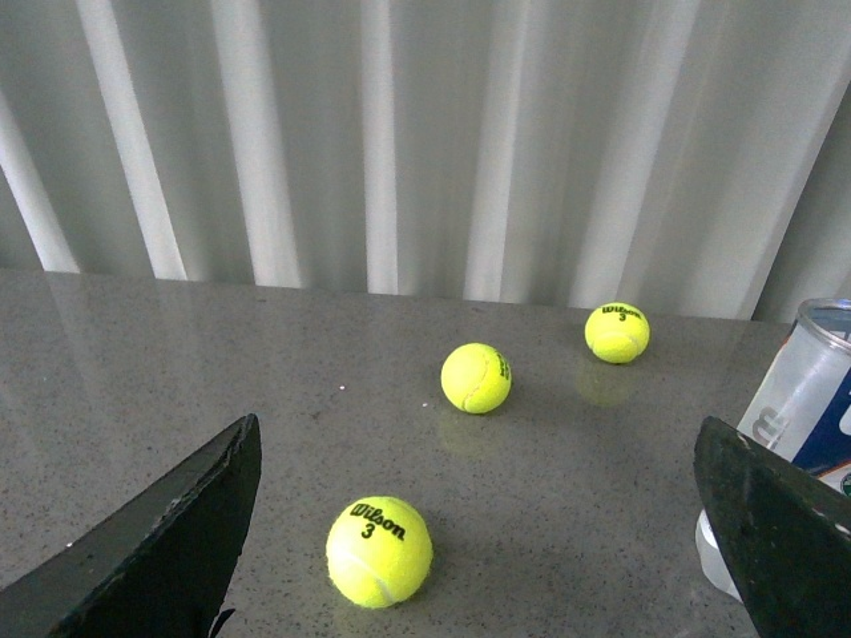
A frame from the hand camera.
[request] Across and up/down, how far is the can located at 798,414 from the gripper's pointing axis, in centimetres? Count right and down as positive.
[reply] [20, 12]
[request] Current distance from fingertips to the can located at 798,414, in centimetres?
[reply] 28
